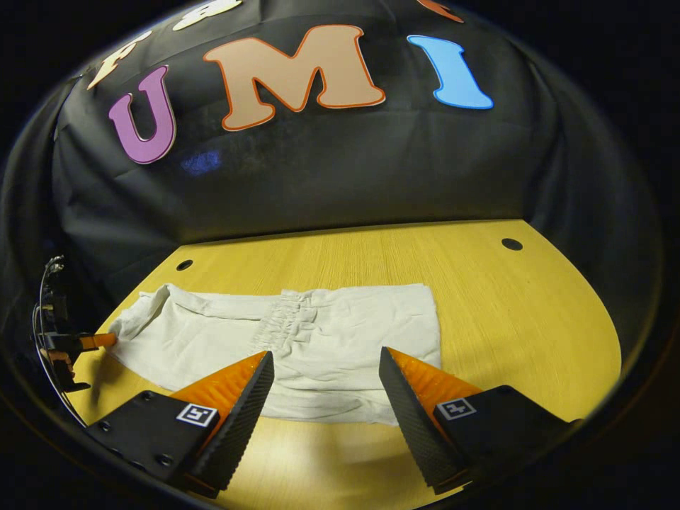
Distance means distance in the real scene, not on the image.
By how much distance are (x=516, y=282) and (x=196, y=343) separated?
0.578m

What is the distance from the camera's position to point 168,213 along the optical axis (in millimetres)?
520

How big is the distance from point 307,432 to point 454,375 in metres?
0.187

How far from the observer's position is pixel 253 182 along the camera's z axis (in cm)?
49.6

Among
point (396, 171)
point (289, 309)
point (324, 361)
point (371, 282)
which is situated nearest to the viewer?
point (324, 361)

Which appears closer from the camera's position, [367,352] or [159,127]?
[367,352]

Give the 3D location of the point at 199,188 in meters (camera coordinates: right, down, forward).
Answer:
(-0.362, -0.203, 0.484)

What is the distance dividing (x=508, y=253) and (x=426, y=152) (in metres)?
0.321

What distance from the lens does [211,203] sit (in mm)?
519

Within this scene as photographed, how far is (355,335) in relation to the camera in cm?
27.0

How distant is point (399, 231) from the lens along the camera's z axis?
0.566m

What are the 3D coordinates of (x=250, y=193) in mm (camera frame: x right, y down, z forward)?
(-220, -177, 513)

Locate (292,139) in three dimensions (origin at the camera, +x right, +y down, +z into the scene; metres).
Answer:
(-0.100, -0.297, 0.441)

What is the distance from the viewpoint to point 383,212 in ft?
1.833

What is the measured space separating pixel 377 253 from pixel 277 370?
34.5 centimetres

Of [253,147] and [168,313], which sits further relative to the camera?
[253,147]

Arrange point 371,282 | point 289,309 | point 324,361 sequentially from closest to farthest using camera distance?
point 324,361
point 289,309
point 371,282

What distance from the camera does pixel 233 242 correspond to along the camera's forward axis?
634 millimetres

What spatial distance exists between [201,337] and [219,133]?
486 mm

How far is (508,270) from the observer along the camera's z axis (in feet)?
1.190

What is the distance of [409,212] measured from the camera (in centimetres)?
55.4

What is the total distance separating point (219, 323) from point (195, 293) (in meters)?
0.144

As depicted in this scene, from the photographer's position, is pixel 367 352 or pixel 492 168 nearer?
pixel 367 352
